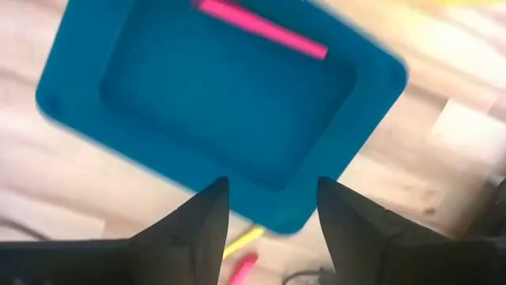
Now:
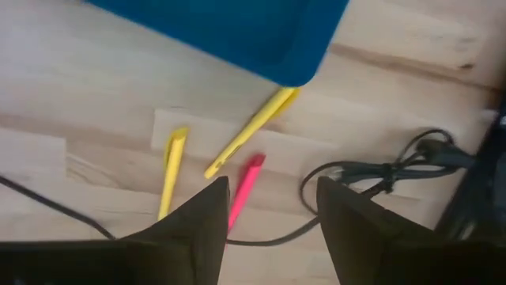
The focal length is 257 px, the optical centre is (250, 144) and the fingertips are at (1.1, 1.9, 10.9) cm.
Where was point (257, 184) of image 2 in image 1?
[250, 275]
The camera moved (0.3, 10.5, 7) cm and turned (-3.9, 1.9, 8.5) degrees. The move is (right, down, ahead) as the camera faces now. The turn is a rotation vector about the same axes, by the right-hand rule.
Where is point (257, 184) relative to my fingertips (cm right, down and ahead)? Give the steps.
Same point in image 1: (250, 275)
Lens distortion: small
Without the rotation = (250, 275) rotated by (3.9, -1.9, -8.5) degrees = (259, 253)
Shift in y = 253 - 184 = 69 px
Pixels from centre = 253 - 144 = 109 px
Depth = (focal length * move down - pixels from centre * move ahead) / shift = (257 * 10.5 - 109 * 7) / 69 = (2698.5 - 763) / 69 = 1935.5 / 69 = 28.1 cm
Right of the camera = (x - centre x) * depth / focal length = (257 - 250) * 28.1 / 257 = 0.8 cm
Down from the camera = (y - centre y) * depth / focal length = (184 - 144) * 28.1 / 257 = 4.4 cm
From the fingertips = (right, down, depth) - fingertips = (0.8, 4.4, 28.1) - (1.1, 1.9, 10.9) = (-0.3, 2.5, 17.2) cm
Would closing now pinch that exact spot? no
